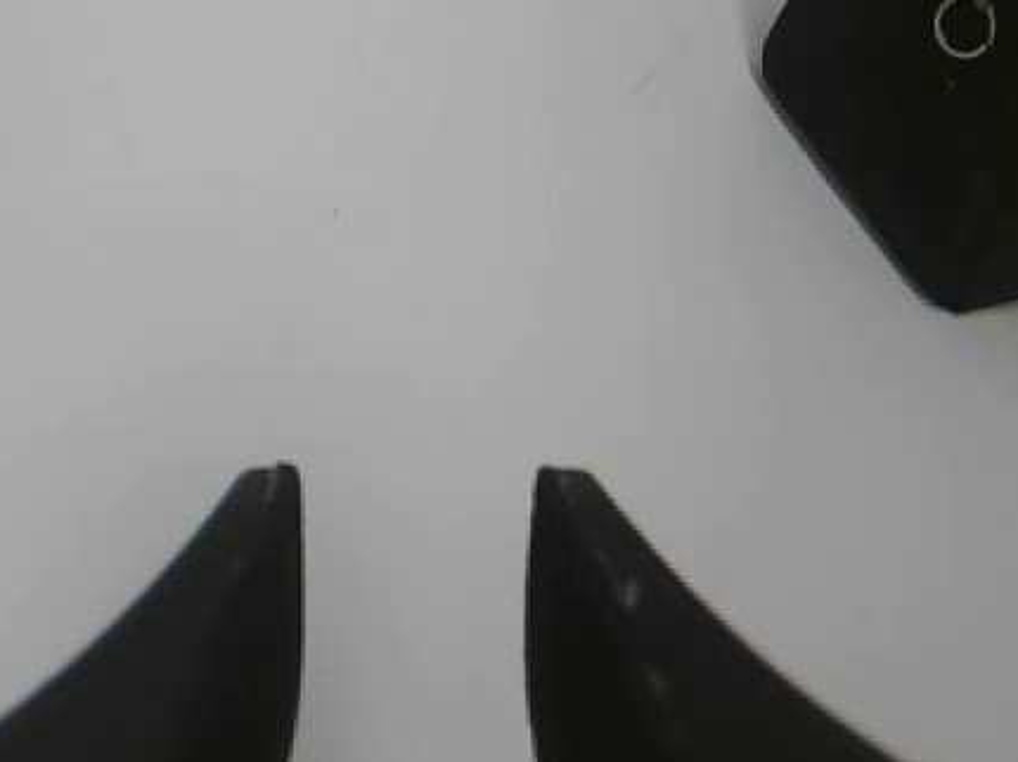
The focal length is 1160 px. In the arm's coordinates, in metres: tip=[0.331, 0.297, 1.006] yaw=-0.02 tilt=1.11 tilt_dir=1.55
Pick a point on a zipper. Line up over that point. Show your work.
Zipper: pixel (981, 3)
Where the gripper would land: below the picture
Gap right in the picture ~ 0.194 m
Gap up in the picture ~ 0.267 m
Picture right, in the arm's axes = (cos(yaw), sin(yaw)) = (cos(-0.02), sin(-0.02)) = (1.000, -0.020)
Picture up, in the arm's axes = (-sin(yaw), cos(yaw)) = (0.020, 1.000)
Move = gap right * picture right + gap up * picture up = 0.194 * (1.000, -0.020) + 0.267 * (0.020, 1.000) = (0.199, 0.263) m
New position = tip + move = (0.331, 0.297) + (0.199, 0.263) = (0.530, 0.560) m
Distance to move = sqrt(0.199**2 + 0.263**2) = 0.330 m
Lined up already (within 0.02 m)? 0.330 >= 0.02, so no
